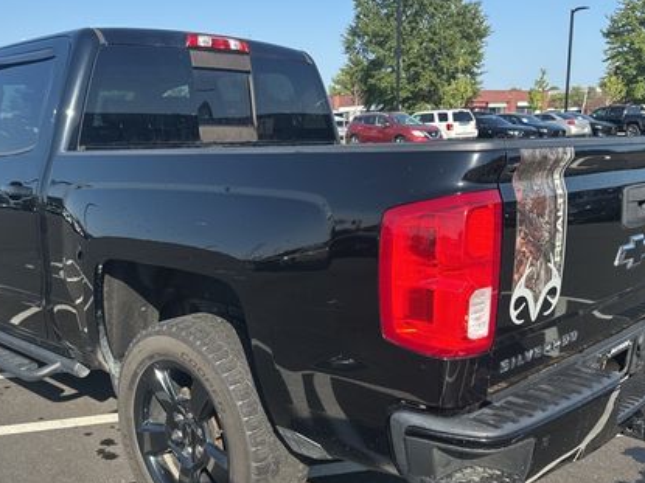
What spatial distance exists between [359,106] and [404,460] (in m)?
73.3

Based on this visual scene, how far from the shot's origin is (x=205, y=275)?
2.66 metres

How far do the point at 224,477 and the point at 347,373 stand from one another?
2.77 ft

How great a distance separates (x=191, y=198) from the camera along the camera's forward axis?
2.65 m

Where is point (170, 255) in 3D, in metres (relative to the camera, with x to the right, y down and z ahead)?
(-0.57, 0.05, 2.73)

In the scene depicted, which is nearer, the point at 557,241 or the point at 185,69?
the point at 557,241

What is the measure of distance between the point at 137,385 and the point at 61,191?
94 centimetres

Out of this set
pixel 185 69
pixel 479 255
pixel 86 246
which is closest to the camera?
pixel 479 255

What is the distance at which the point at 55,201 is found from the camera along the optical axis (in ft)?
10.6

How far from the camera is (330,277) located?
2.22 meters

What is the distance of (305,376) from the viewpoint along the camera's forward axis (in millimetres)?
2355

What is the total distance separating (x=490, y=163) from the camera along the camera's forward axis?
81.4 inches

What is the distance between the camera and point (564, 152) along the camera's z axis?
2.32 metres

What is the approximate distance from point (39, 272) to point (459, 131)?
35.2 metres

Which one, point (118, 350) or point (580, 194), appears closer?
point (580, 194)

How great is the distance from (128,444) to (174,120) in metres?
1.71

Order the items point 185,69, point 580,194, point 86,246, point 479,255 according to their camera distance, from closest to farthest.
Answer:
point 479,255, point 580,194, point 86,246, point 185,69

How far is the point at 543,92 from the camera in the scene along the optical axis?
78726 millimetres

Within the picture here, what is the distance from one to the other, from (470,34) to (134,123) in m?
62.5

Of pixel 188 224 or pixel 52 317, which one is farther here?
pixel 52 317

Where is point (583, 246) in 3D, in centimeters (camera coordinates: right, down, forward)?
(86, 2, 249)

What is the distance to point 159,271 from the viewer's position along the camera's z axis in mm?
3032

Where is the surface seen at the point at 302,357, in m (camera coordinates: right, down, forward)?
(-0.07, 0.37, 2.34)
